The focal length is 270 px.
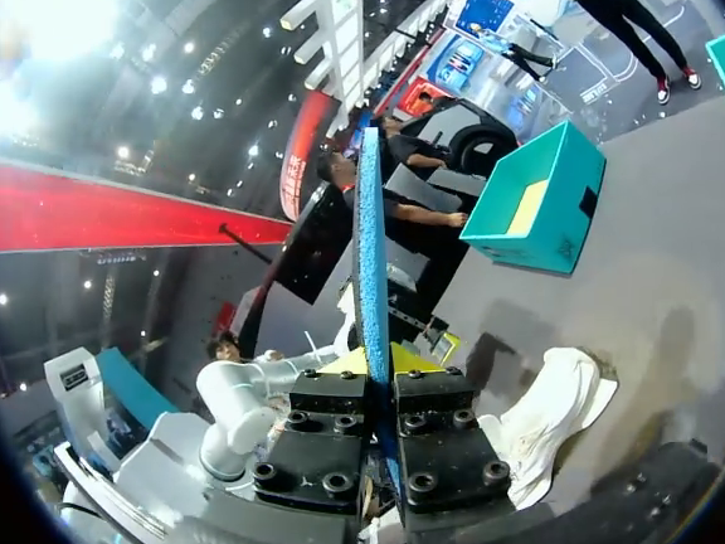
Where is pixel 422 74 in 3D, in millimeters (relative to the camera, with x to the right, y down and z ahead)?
(1554, -5329, 5680)

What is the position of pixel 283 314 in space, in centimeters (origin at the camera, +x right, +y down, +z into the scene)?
(-86.4, 46.9, 282.6)

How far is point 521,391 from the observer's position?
0.389 m

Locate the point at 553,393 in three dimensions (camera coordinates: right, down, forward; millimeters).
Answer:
(226, 156, 239)

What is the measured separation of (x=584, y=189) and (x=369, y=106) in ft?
22.785

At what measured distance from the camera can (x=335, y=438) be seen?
6.9 cm

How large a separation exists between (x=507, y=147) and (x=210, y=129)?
5370 mm

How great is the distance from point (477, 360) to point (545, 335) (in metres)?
0.213

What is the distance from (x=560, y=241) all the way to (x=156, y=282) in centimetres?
687.6

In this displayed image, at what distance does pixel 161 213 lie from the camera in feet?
13.833

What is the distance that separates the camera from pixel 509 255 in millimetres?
579

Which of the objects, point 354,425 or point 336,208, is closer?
point 354,425

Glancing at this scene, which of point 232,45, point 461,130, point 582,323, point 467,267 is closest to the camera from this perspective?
point 582,323

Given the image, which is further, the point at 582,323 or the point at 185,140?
the point at 185,140

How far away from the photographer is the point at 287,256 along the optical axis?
111.92 inches

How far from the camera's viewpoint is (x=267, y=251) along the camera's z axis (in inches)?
239.99

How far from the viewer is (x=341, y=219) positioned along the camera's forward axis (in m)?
2.748

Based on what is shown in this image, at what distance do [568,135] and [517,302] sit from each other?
393 mm

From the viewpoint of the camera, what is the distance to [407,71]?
5.722 meters

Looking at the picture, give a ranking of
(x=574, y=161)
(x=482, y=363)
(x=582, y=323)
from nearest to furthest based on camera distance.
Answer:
(x=582, y=323) → (x=574, y=161) → (x=482, y=363)

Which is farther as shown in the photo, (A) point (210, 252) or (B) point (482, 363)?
(A) point (210, 252)

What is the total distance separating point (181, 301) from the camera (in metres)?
5.666

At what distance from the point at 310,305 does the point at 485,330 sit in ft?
7.704
